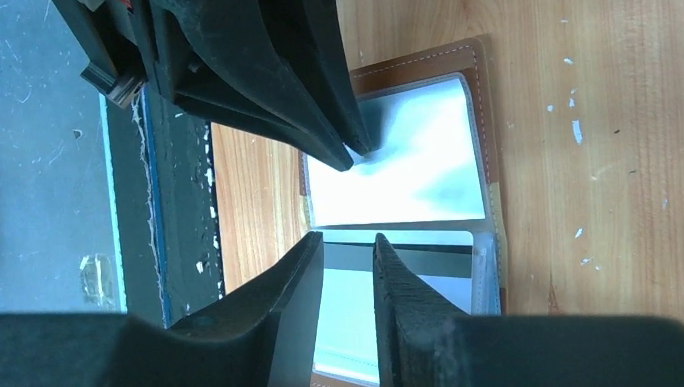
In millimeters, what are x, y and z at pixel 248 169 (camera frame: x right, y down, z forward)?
(-56, -15, 262)

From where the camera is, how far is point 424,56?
0.612ft

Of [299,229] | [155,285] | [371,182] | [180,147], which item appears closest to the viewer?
[371,182]

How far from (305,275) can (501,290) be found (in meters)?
0.101

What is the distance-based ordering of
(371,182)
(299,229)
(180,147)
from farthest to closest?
(180,147), (299,229), (371,182)

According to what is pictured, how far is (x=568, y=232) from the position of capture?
0.161 m

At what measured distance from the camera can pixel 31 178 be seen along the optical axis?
44.6 cm

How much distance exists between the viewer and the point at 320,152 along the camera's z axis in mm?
175

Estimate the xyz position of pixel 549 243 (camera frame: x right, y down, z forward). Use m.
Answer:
(0.082, 0.020, 0.165)

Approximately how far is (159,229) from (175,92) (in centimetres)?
19.0

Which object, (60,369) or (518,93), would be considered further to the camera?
(518,93)

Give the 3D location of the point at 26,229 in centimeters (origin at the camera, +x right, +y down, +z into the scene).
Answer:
(-33.3, 3.8, 46.7)

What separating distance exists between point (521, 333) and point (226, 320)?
56 mm

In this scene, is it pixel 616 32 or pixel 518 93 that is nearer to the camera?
pixel 616 32

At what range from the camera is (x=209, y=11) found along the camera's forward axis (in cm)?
9.2

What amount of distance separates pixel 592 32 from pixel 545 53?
1.7 cm

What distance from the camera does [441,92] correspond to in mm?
174

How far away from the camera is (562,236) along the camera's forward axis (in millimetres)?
162

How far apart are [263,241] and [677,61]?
214mm

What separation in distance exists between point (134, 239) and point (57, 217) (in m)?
0.136

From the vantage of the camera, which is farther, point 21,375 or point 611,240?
point 611,240

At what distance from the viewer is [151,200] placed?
1.051ft

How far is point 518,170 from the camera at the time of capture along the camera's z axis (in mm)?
170
